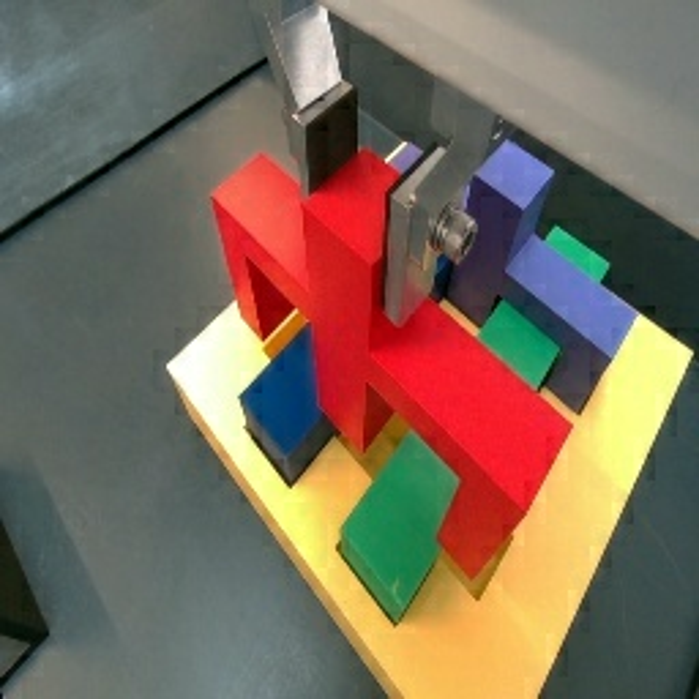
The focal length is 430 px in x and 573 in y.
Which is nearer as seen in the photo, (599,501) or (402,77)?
(599,501)

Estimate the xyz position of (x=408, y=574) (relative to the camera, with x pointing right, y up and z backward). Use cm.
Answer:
(2.8, -7.2, -18.0)

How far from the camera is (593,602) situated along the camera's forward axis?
0.820ft

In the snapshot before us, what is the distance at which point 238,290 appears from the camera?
226 mm

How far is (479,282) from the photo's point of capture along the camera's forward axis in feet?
0.830

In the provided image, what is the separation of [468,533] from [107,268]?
1.108 feet

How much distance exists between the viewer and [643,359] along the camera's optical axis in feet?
0.846

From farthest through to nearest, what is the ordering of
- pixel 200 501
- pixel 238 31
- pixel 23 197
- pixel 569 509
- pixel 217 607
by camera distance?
pixel 238 31, pixel 23 197, pixel 200 501, pixel 217 607, pixel 569 509

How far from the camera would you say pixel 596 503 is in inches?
8.68

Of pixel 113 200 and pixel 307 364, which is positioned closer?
pixel 307 364

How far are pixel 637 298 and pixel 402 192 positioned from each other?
315 millimetres

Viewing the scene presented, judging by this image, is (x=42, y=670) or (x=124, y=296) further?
(x=124, y=296)

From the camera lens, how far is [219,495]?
0.916 feet

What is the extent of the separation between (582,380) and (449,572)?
0.106 meters

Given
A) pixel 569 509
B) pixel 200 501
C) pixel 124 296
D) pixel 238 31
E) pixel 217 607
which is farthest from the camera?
pixel 238 31

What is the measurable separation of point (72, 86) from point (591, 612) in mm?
527

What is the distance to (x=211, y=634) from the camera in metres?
0.244

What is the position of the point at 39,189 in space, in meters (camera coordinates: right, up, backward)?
(-0.278, 0.110, -0.388)

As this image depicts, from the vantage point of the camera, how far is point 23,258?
0.370 metres

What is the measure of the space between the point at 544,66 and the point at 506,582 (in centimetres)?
19.0

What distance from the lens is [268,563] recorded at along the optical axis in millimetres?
261

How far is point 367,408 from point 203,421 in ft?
0.386

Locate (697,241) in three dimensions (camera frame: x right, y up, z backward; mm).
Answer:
(244, 55, -290)
